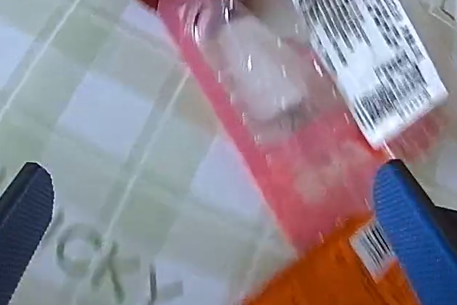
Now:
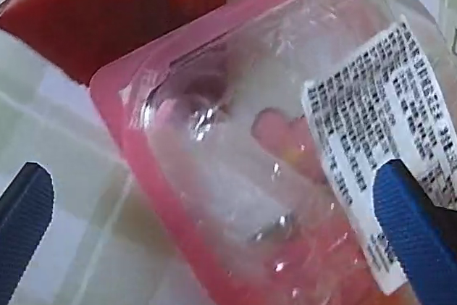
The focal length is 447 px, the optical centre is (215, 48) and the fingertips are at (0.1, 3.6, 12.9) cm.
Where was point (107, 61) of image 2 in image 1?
out of view
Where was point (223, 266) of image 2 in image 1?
[253, 136]
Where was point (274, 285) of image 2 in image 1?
[294, 156]
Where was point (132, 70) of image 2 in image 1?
out of view
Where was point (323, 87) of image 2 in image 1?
out of view
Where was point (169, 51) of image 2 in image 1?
out of view
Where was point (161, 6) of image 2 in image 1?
out of view
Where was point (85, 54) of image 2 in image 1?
out of view
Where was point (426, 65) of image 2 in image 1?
out of view
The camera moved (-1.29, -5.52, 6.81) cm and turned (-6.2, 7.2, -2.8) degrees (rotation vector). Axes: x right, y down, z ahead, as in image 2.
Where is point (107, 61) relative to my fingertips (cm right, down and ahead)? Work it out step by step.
Same point in image 1: out of view, so can't triangulate
Estimated depth: about 13.7 cm
Right of the camera = (x - centre x) * depth / focal length = (107 - 215) * 13.7 / 447 = -3.3 cm
Down from the camera = (y - centre y) * depth / focal length = (61 - 48) * 13.7 / 447 = 0.4 cm
Offset = (right, down, depth) - fingertips = (-3.3, 0.4, 13.7) - (0.1, 3.6, 12.9) = (-3.4, -3.2, 0.8) cm
Between the fingers? no
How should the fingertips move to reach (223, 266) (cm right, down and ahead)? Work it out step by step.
Same point in image 1: (253, 136)
Lens distortion: too large to triangulate
Estimated depth: about 13.9 cm
Right of the camera: about 0.3 cm
Down from the camera: about 7.4 cm
Offset = (right, down, depth) - fingertips = (0.3, 7.4, 13.9) - (0.1, 3.6, 12.9) = (0.2, 3.8, 1.0) cm
Between the fingers? no
